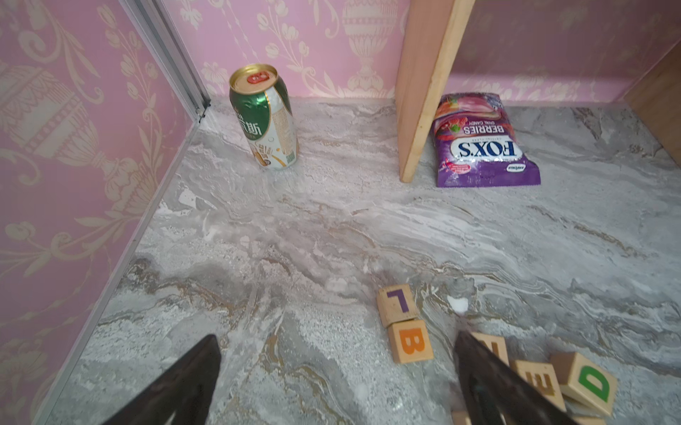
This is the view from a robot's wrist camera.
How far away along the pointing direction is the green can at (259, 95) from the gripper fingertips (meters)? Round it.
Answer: approximately 0.22 m
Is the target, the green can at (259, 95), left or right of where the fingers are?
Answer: left
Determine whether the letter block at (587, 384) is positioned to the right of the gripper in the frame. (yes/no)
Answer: yes
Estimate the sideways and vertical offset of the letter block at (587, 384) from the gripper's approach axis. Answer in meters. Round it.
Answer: 0.20 m to the right; 0.11 m down
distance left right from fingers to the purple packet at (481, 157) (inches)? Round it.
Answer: 7 in to the right
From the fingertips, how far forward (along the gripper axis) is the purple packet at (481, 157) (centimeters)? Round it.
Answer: approximately 25 cm
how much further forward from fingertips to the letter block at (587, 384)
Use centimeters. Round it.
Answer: approximately 5 cm
